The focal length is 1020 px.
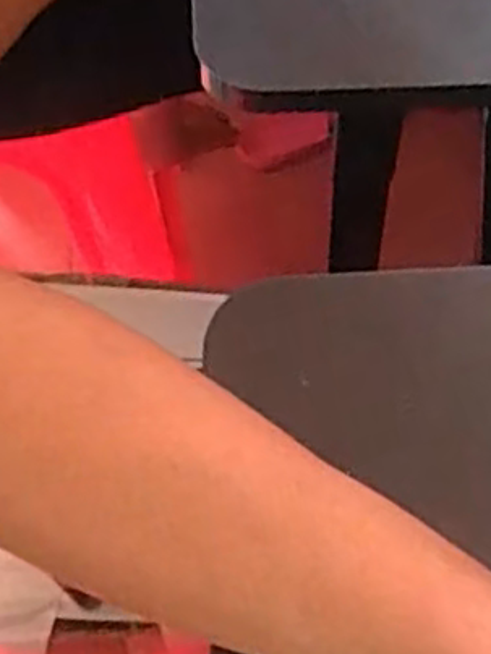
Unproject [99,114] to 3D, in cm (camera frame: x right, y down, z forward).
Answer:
(-10.7, -15.9, 77.7)

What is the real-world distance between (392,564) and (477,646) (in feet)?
0.099

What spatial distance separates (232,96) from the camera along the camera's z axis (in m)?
0.458

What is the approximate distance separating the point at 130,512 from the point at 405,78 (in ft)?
0.776

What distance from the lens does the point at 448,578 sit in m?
0.264

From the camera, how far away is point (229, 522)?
0.280 meters

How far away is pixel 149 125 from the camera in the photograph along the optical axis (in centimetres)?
109.9

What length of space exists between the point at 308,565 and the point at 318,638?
0.021 metres

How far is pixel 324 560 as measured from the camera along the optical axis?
0.271 m

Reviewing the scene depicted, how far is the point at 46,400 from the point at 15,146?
0.629 m

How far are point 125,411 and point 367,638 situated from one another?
91 mm

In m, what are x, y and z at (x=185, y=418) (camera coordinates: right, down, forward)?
(-0.016, 0.026, 0.296)

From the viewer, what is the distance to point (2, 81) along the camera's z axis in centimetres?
69.3

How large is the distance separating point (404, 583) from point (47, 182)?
2.393ft

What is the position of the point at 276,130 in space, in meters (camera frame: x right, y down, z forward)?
(0.041, -0.253, 1.315)

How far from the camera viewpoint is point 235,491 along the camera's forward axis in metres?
0.283

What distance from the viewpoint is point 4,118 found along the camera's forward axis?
744mm

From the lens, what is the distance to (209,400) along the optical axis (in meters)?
0.303
